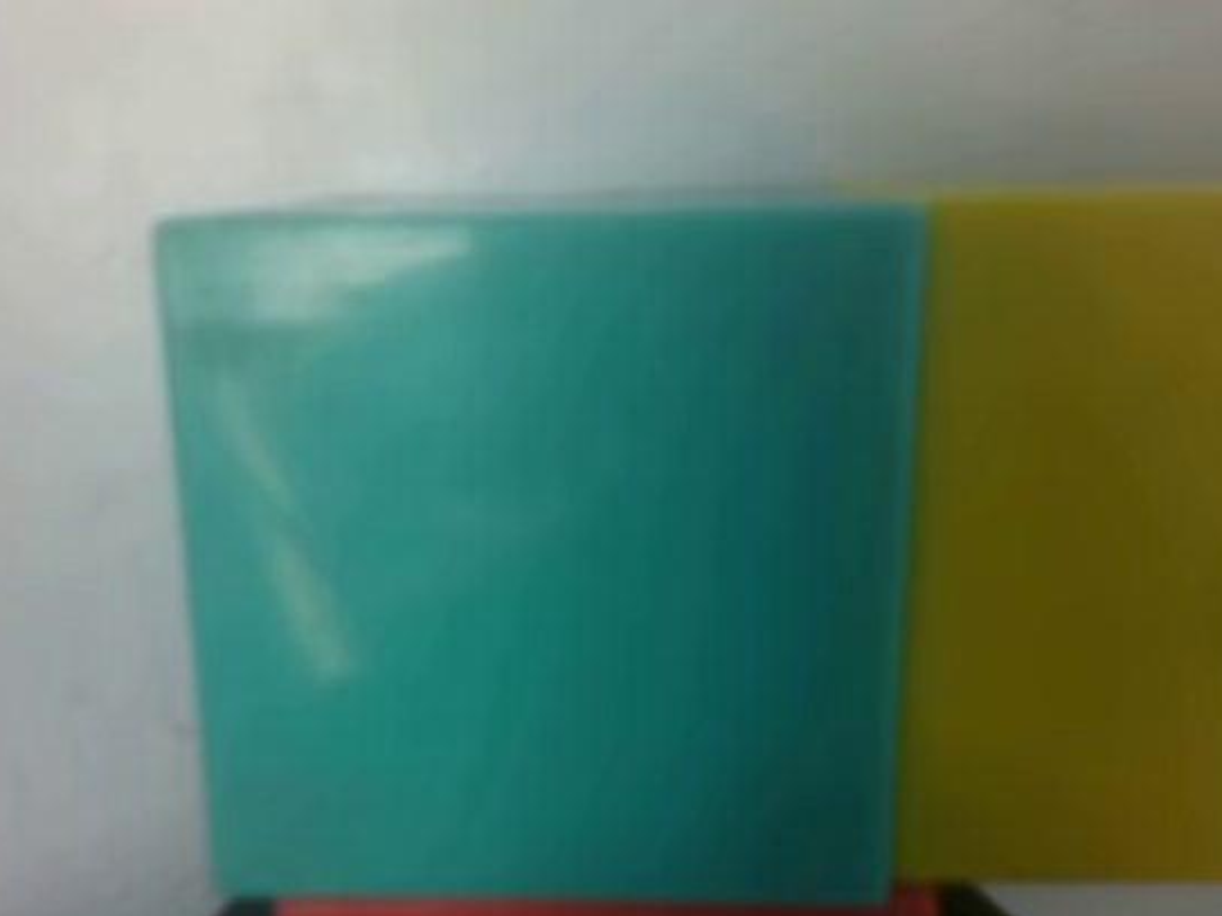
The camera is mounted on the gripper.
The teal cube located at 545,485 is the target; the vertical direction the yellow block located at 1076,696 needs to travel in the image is up.
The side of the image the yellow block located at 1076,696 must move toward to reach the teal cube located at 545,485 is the left.
